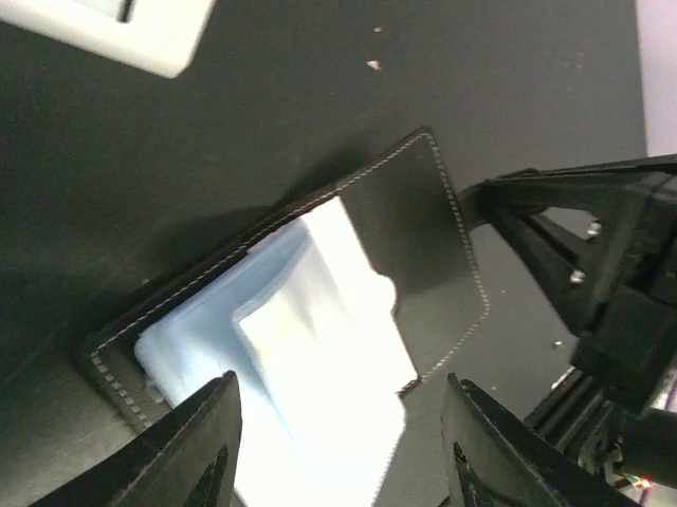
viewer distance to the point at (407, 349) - 7.4 in
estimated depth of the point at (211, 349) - 4.9 in
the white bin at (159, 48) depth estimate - 3.8 in
